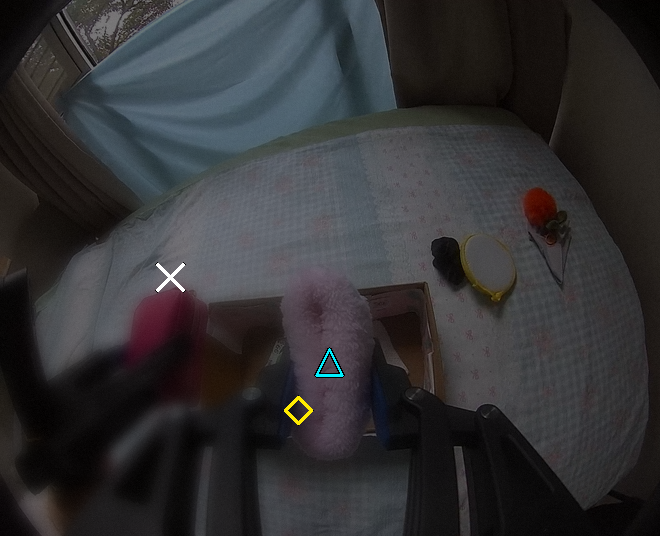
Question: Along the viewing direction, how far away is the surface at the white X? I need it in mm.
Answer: 567 millimeters

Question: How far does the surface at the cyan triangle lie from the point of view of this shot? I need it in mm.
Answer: 89 millimeters

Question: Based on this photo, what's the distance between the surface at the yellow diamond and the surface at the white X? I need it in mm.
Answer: 632 millimeters

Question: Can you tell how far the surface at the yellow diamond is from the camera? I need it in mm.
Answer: 87 millimeters

